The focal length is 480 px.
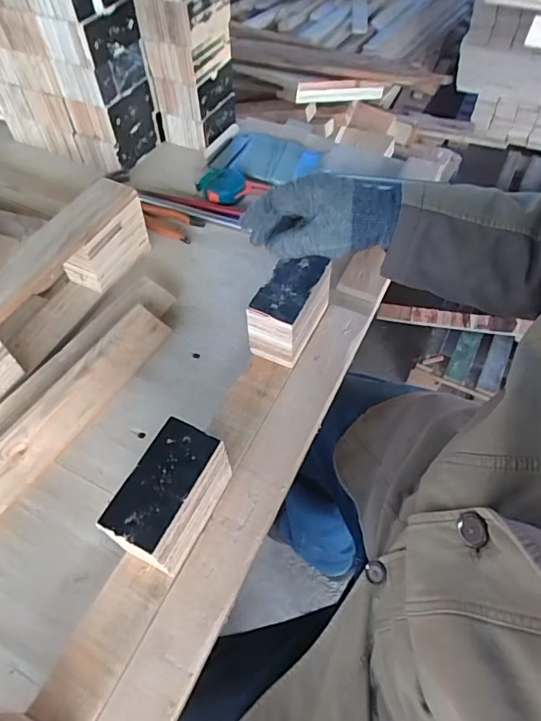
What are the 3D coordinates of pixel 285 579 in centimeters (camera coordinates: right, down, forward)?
(3.3, 46.9, 102.1)

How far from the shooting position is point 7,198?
0.78 m

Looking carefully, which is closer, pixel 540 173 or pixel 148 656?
pixel 148 656

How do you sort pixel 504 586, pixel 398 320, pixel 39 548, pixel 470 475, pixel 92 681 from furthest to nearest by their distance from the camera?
pixel 398 320, pixel 39 548, pixel 92 681, pixel 470 475, pixel 504 586

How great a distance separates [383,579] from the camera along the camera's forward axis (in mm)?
445

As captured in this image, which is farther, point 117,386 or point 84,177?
point 84,177

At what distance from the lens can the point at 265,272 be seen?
68.5 centimetres

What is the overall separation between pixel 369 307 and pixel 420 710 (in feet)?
1.51

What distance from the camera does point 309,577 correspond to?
3.360 feet

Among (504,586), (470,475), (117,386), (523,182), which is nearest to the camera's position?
(504,586)

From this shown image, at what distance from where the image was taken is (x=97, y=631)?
43.7 cm

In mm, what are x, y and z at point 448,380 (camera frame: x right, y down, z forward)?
(448, 50, 1204)

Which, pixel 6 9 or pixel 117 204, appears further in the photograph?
pixel 6 9

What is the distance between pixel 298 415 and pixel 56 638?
1.076 ft

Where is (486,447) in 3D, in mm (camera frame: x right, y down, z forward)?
(142, 57, 314)

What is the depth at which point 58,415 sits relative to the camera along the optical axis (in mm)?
553

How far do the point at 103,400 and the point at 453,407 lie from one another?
42.4cm

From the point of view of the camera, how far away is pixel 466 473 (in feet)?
1.05

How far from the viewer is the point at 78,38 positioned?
688 millimetres

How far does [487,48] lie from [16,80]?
173.2 centimetres

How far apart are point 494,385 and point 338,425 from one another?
710 mm

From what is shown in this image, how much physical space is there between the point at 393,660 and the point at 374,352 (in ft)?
3.61

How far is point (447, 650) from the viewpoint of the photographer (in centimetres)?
27.1
